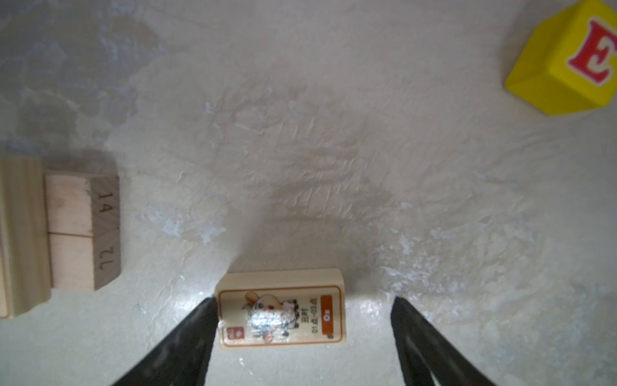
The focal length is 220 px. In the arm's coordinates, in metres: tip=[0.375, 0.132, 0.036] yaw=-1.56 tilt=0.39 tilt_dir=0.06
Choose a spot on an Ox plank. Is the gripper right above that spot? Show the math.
Ox plank: pixel (280, 309)
Where the gripper would land: (302, 311)
Gap right in the image ~ -0.010 m
Gap up in the image ~ 0.001 m
Image right, in the arm's axes = (cos(yaw), sin(yaw)) = (cos(-1.56), sin(-1.56)) = (0.011, -1.000)
Image up, in the arm's axes = (-sin(yaw), cos(yaw)) = (1.000, 0.011)
Move = gap right * image right + gap up * image up = -0.010 * (0.011, -1.000) + 0.001 * (1.000, 0.011) = (0.001, 0.010) m
Goal = tip + move = (0.375, 0.132) + (0.001, 0.010) = (0.376, 0.142) m
Length of the move = sqrt(0.001**2 + 0.010**2) = 0.010 m
Lined up (within 0.02 m)? 0.010 < 0.02, so yes
